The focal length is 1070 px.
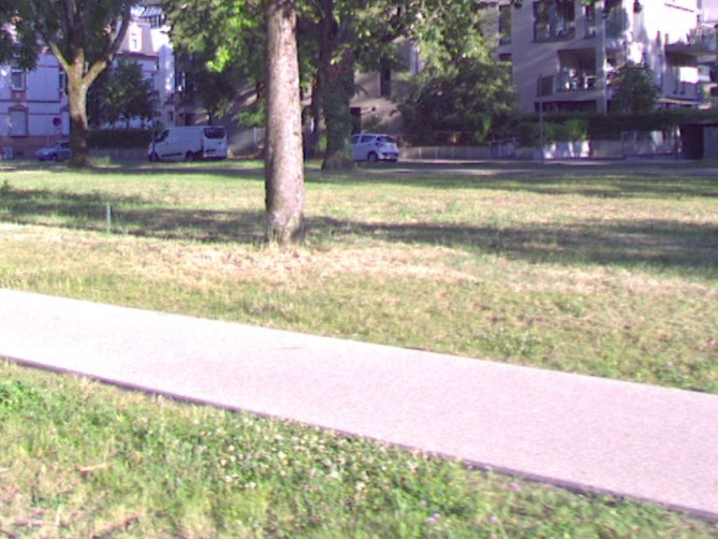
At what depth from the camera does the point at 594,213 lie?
1540cm

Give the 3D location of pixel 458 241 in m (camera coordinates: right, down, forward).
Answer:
(1.06, -0.31, 11.56)

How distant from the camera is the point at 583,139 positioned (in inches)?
2217

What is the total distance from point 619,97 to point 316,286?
5070cm

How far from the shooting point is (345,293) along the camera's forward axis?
27.3 feet

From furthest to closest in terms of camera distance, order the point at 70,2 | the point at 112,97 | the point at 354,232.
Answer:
the point at 112,97
the point at 70,2
the point at 354,232

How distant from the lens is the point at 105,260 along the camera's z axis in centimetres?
1069

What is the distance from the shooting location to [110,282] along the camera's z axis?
31.4 ft

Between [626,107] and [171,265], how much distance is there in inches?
2009

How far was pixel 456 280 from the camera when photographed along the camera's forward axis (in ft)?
27.9

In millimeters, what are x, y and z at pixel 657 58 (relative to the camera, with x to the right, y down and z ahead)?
(18632, -12810, 66766)

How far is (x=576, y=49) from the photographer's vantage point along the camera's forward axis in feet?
198

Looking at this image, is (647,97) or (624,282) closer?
(624,282)

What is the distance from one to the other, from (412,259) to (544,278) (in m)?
1.53

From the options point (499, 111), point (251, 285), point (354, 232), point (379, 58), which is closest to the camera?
point (251, 285)

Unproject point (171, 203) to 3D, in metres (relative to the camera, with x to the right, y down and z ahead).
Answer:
(-3.46, -1.18, 19.58)

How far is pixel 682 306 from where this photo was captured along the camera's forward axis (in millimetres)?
7255

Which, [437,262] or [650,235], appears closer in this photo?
[437,262]

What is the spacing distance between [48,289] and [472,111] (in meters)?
45.4

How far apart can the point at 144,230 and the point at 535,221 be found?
199 inches

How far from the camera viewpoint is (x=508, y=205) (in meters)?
17.0

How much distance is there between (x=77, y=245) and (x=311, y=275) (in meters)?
3.55

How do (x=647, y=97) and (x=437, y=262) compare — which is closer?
(x=437, y=262)
